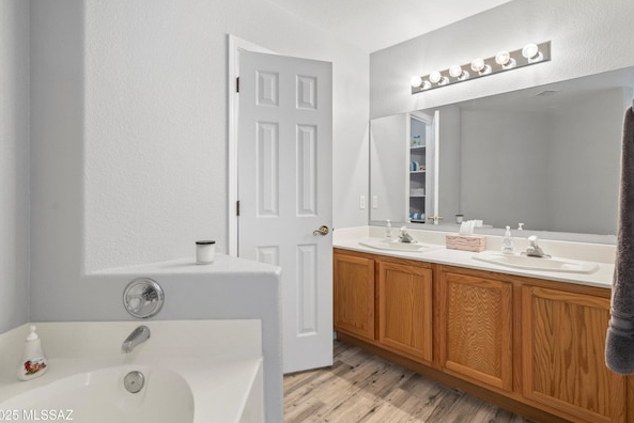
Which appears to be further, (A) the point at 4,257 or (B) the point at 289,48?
(B) the point at 289,48

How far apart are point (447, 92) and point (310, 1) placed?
1228 millimetres

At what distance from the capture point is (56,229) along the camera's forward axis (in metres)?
1.30

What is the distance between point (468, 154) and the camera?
2.50 metres

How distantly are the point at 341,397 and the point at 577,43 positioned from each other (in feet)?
8.43

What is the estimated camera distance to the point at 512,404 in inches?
73.8

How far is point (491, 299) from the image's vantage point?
6.16 ft

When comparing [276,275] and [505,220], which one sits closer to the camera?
[276,275]

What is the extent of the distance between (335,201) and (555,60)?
1801mm

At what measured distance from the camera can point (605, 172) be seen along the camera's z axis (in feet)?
6.26

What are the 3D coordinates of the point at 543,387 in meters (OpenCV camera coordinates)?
(1.14, 0.89, 1.70)

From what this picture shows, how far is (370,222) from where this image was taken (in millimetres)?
3186

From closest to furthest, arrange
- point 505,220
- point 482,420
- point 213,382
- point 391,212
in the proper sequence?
point 213,382 < point 482,420 < point 505,220 < point 391,212

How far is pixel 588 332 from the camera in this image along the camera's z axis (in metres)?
1.56

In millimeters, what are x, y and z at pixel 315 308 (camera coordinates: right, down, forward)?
(-6, 681, 2393)

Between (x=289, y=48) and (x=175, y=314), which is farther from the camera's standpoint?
(x=289, y=48)

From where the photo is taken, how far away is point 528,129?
221cm

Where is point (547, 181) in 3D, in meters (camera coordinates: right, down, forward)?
(1.47, -0.19, 2.13)

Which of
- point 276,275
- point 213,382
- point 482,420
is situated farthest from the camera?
point 482,420

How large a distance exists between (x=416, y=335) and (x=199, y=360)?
4.85 feet

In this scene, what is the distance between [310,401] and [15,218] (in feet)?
5.57

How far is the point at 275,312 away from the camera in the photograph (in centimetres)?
133

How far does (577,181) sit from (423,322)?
1.27 meters
